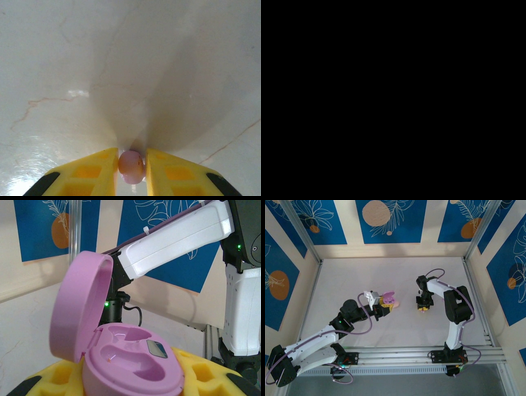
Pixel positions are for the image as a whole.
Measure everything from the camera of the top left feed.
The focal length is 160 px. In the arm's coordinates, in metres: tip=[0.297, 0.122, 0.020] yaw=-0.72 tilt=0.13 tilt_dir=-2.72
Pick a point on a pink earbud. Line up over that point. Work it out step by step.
Pink earbud: pixel (131, 166)
Going straight down, the gripper lands at: (132, 155)
Error right in the image ≈ 0.000 m
Error up in the image ≈ -0.001 m
Image right, in the arm's axes = (cos(yaw), sin(yaw)) = (cos(-0.72), sin(-0.72)) = (0.752, -0.659)
Image up, in the arm's axes = (-sin(yaw), cos(yaw)) = (0.659, 0.752)
Move = error right × image right + error up × image up = 0.000 × (0.752, -0.659) + (-0.001) × (0.659, 0.752) = (-0.001, -0.001) m
Target = tip + move = (0.297, 0.122) + (-0.001, -0.001) = (0.296, 0.121) m
Length of the move = √((-0.001)² + (-0.001)²) = 0.001 m
Lined up before moving (within 0.02 m)? 0.001 < 0.02, so yes
